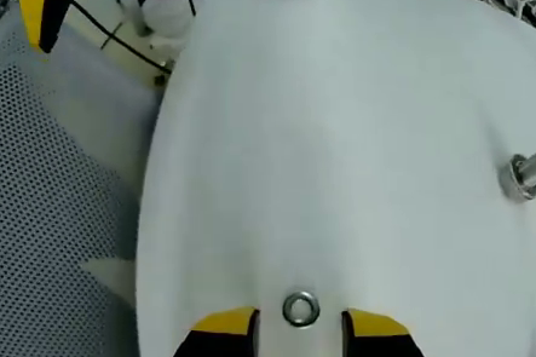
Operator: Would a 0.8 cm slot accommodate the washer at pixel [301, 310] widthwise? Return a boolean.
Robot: false
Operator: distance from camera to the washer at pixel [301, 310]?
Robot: 123 mm
